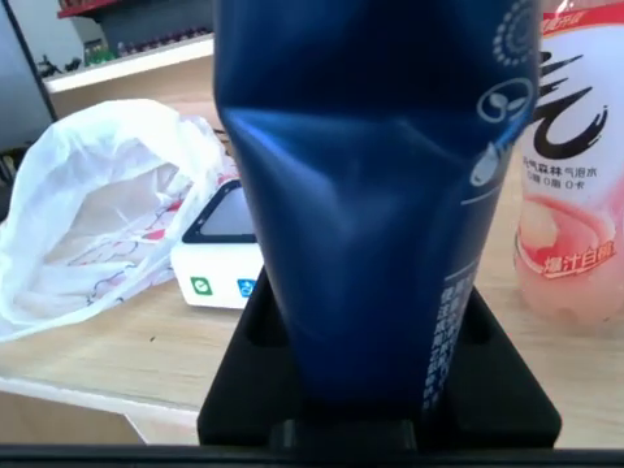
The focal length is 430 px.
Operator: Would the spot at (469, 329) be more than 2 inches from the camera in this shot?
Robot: Yep.
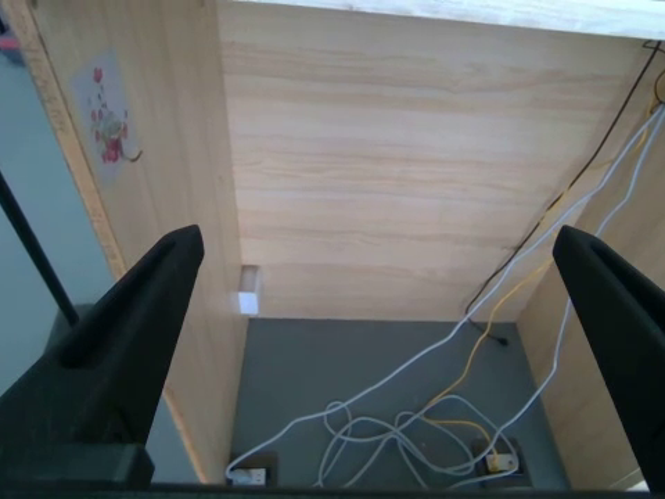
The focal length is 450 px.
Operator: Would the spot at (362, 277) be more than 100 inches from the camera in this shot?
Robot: Nope.
